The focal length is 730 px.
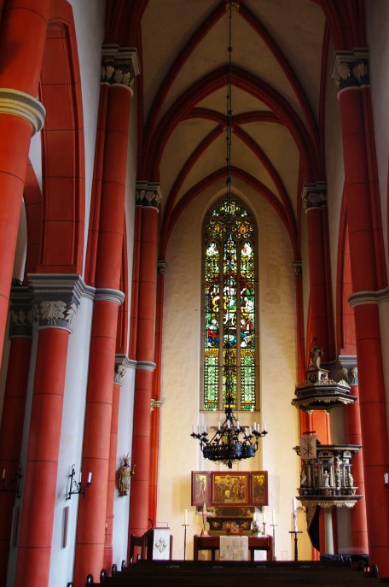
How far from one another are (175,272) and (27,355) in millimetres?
13092

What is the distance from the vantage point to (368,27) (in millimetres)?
13032

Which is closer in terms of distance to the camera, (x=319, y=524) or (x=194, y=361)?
(x=319, y=524)

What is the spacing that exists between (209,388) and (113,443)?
848 cm

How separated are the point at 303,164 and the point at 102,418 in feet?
38.9

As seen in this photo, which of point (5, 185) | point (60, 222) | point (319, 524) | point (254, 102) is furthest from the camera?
point (254, 102)

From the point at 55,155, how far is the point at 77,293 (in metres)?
2.11

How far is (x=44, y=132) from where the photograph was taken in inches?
433

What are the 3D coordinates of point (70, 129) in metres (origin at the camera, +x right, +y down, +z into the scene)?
(-1.86, -2.46, 10.99)

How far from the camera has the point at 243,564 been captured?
49.0 ft

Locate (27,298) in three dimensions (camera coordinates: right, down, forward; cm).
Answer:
(-266, 8, 1183)

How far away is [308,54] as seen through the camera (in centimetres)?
1755

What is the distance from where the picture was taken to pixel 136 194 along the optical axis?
60.5 ft

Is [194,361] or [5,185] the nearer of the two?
[5,185]

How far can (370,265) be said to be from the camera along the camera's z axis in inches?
469

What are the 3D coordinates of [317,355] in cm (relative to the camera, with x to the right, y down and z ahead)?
(258, 130, 1524)

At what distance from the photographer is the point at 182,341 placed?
78.8ft

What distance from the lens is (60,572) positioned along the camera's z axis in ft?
32.6

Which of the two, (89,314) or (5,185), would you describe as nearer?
(5,185)

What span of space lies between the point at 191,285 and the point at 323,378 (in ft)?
34.9

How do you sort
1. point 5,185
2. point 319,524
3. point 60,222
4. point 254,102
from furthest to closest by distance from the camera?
point 254,102, point 319,524, point 60,222, point 5,185

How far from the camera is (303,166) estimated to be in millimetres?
21007

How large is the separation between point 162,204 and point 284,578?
1544 centimetres
